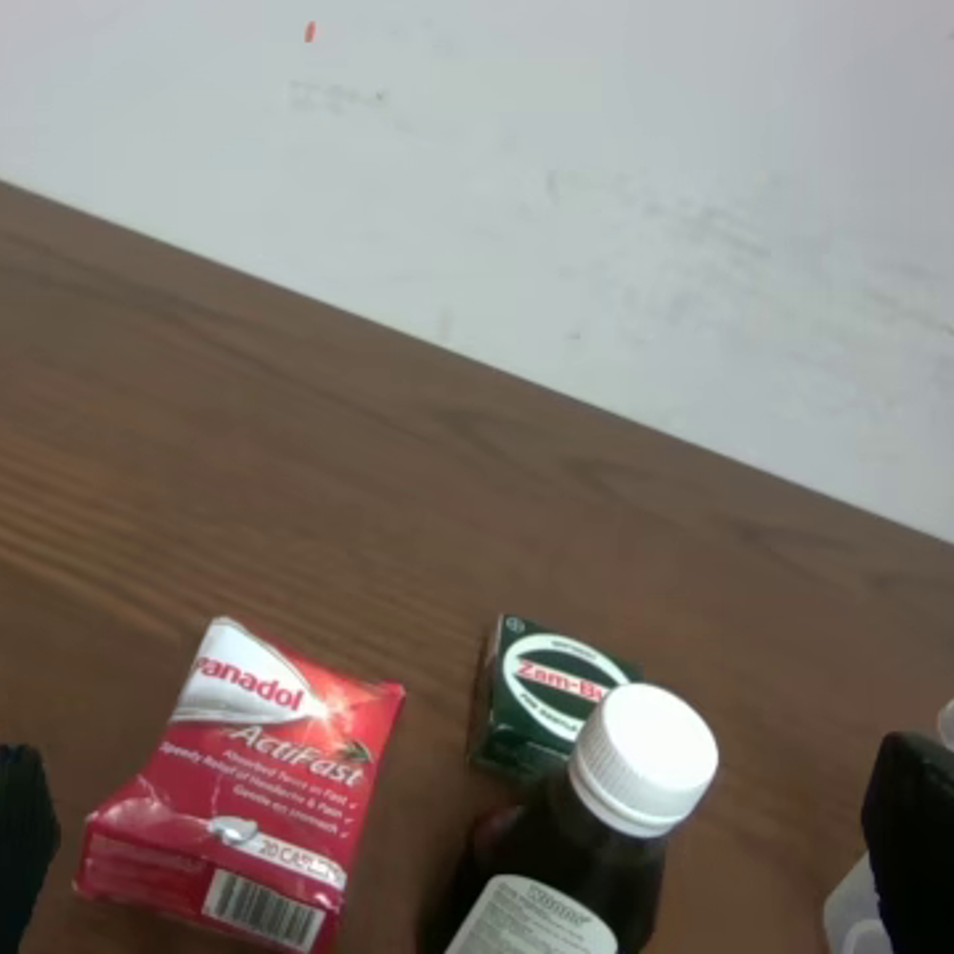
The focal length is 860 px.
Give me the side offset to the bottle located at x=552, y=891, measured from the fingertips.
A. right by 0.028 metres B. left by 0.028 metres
A. right by 0.028 metres
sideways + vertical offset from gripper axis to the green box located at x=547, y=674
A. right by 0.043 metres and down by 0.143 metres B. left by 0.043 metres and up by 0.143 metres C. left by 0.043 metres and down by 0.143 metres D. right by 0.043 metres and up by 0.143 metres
A. right by 0.043 metres and down by 0.143 metres
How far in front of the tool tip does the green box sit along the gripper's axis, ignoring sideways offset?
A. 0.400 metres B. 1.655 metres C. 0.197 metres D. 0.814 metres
C. 0.197 metres
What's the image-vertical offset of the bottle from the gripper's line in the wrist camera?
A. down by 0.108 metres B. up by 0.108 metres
A. down by 0.108 metres
